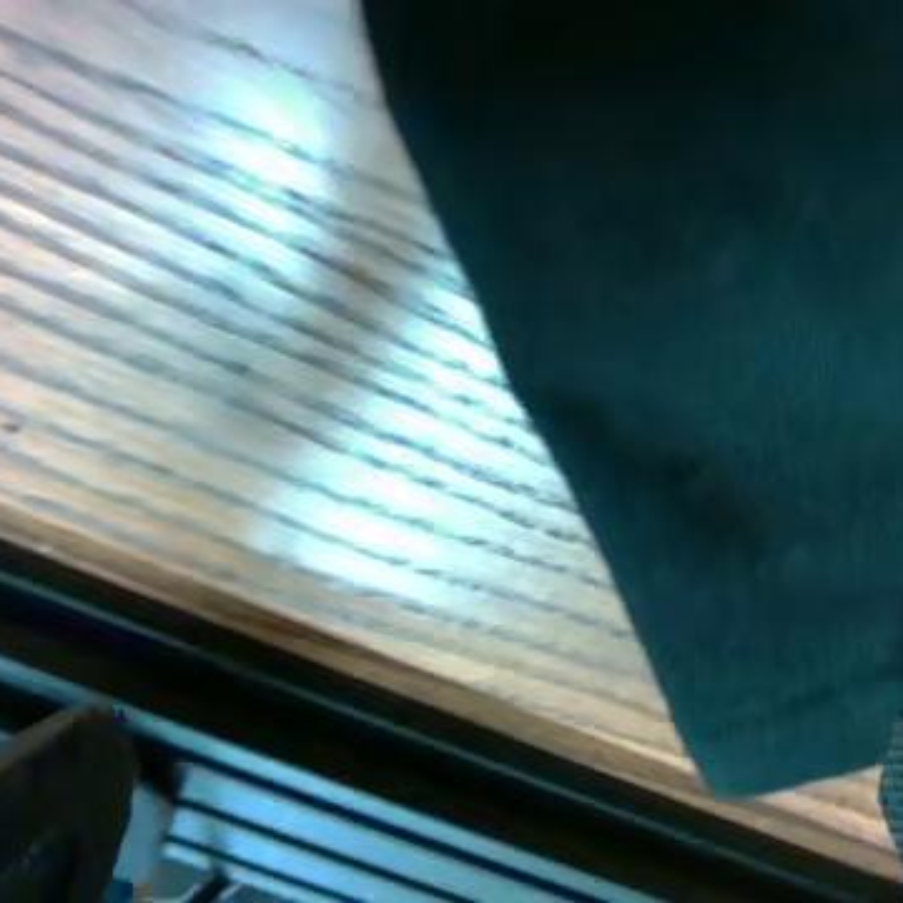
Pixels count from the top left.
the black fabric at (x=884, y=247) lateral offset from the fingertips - 0.037 m right.
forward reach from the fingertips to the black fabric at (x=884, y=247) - 0.008 m.
